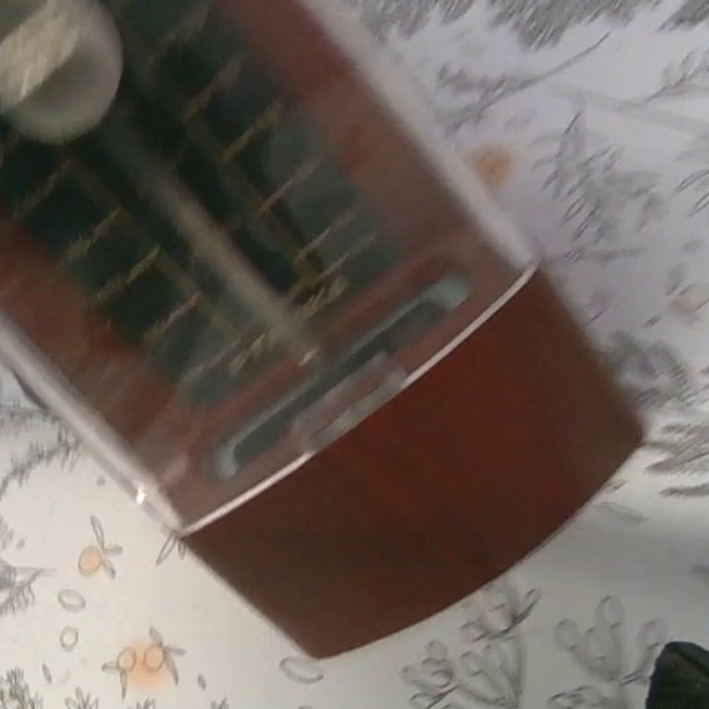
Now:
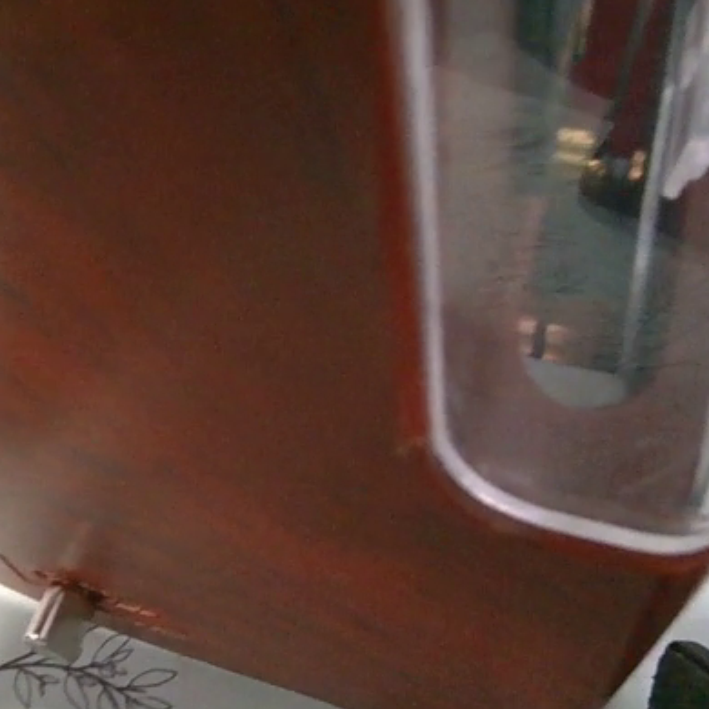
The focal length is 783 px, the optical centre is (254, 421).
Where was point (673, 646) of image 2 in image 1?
on the gripper
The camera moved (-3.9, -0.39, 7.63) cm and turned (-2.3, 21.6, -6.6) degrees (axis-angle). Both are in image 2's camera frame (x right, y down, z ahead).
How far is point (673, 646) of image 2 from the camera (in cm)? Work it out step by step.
In image 1: it moves with the camera, so can't triangulate
Depth ≈ 9.1 cm
